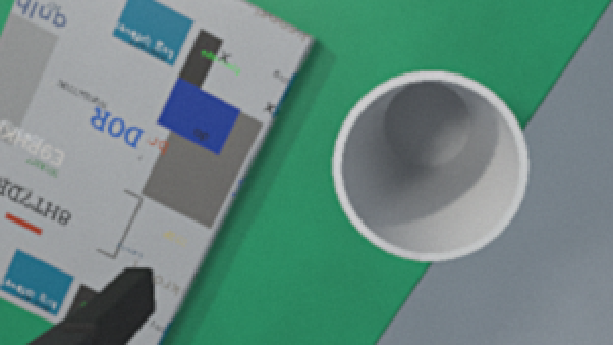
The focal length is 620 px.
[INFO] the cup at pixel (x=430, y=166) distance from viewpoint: 31 cm
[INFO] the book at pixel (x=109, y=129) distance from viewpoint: 33 cm
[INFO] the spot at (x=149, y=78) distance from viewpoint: 32 cm
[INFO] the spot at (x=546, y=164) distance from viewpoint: 122 cm
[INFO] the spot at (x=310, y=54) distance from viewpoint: 31 cm
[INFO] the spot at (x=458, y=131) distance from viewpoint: 30 cm
